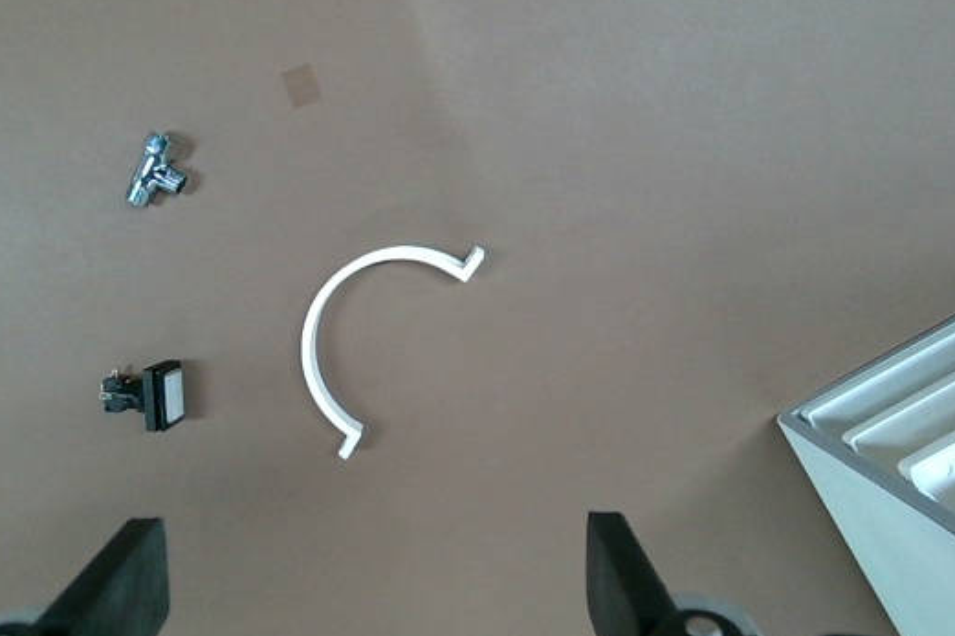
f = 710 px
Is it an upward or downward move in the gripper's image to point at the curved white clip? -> Up
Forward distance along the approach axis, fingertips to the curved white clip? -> About 38.6 cm
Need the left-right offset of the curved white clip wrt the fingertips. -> Right: 3.5 cm
